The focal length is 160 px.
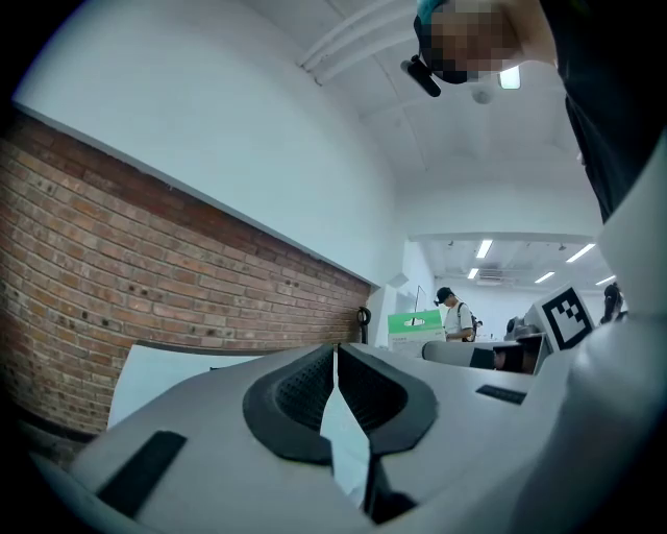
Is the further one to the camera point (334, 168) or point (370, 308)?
point (370, 308)

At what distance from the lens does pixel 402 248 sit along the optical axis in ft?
5.89

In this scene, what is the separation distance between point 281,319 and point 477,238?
215.8 cm

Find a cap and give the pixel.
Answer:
(445, 294)

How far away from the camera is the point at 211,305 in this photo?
0.64 meters

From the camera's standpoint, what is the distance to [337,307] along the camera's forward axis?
4.540 ft

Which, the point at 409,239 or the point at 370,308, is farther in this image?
the point at 409,239

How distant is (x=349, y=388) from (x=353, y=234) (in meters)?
1.28

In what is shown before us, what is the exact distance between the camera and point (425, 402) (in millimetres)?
44

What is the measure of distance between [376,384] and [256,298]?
895 millimetres

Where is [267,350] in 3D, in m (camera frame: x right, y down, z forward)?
(-0.415, 0.520, 0.858)

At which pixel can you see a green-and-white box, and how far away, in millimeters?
(415, 325), 178 millimeters

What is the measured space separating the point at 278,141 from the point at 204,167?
439mm

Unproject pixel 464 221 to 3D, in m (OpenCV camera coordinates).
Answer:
(1.477, -0.512, 1.467)

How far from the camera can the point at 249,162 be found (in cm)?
61.2

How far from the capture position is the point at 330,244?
109.5 cm

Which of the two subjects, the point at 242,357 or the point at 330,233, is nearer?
the point at 242,357

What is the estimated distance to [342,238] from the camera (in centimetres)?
119.1

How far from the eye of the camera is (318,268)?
3.911 ft
